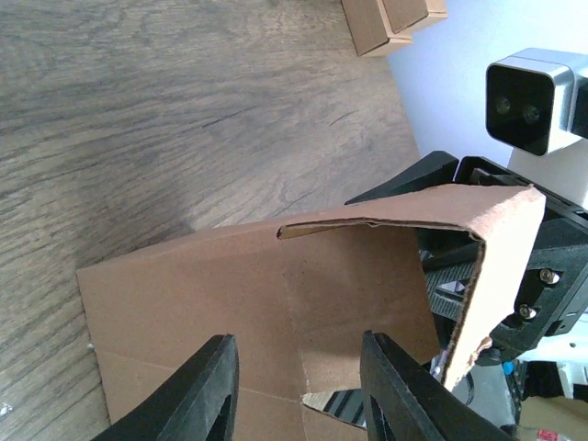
- Forward distance along the gripper's axis, fingertips to the box near <297, 285>?
- It's 15mm.
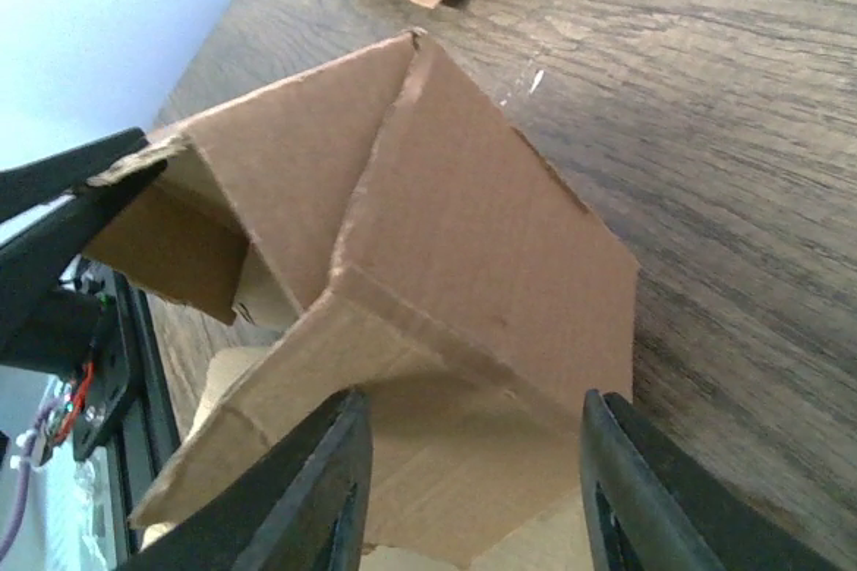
- Forward distance along the gripper's axis, fingertips to the paper box near <454, 284>?
- It's 12mm.
